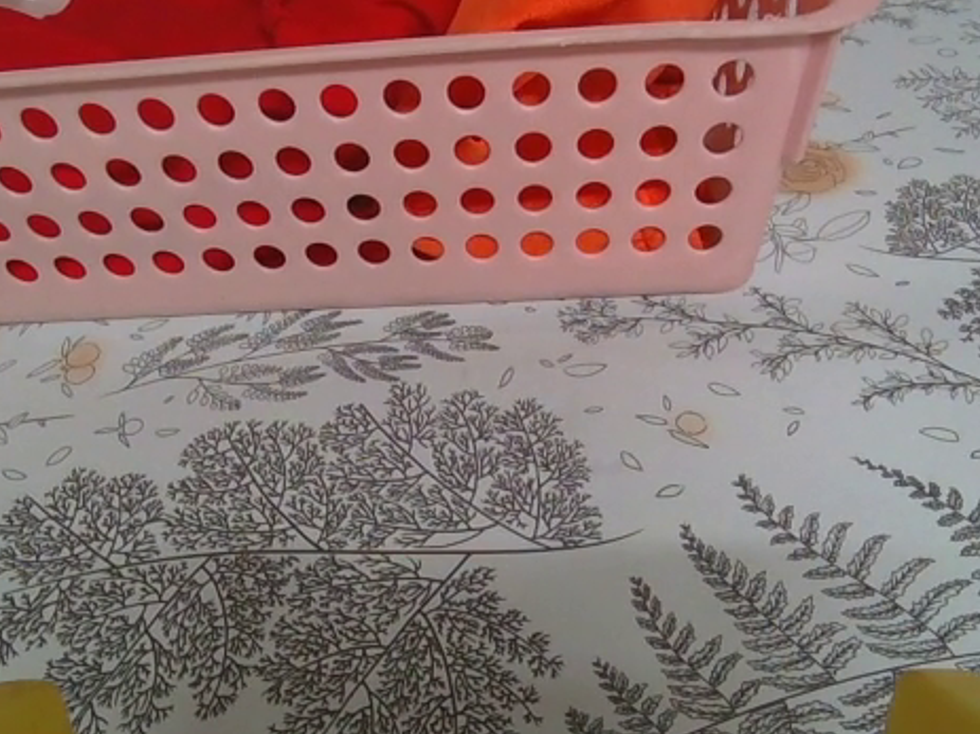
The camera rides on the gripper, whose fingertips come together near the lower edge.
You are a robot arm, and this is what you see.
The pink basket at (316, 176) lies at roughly eight inches from the camera.
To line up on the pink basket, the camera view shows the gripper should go up.
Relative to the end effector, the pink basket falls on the left.
